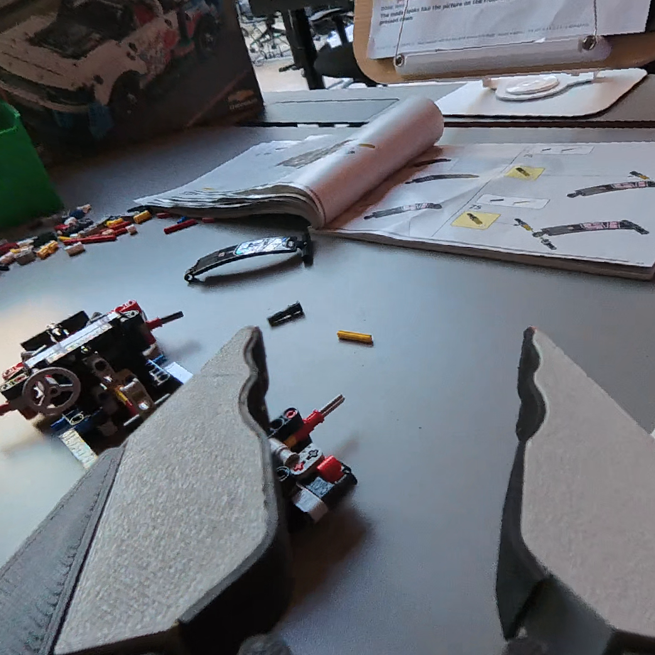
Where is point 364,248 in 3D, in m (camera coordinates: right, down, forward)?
(0.032, -0.059, 0.402)

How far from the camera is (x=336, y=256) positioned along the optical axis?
402mm

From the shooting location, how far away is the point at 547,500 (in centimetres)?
7.4

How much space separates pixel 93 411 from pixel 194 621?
238 mm

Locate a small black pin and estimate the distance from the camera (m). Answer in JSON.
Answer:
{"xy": [285, 314], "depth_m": 0.345}

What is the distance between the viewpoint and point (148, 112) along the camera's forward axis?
877mm

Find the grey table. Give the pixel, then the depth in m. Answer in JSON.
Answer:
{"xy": [445, 330], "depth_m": 0.291}

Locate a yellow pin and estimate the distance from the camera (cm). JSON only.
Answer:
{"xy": [355, 336], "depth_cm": 30.4}

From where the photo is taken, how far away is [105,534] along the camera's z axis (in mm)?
76

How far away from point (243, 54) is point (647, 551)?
0.94 metres

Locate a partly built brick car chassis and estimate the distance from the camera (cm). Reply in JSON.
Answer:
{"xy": [83, 374], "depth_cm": 28.7}

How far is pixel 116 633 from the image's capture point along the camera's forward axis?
62mm

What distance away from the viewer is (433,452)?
220 mm

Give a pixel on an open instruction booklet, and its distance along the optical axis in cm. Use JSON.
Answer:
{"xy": [509, 198], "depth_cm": 39.7}

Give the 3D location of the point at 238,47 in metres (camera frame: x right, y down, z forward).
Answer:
(-0.128, -0.426, 0.862)

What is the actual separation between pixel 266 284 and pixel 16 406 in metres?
0.17

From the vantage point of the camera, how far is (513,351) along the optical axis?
26.0 cm

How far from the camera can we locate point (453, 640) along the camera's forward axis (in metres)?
0.15

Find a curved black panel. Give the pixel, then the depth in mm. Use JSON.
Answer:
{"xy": [247, 256], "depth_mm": 409}
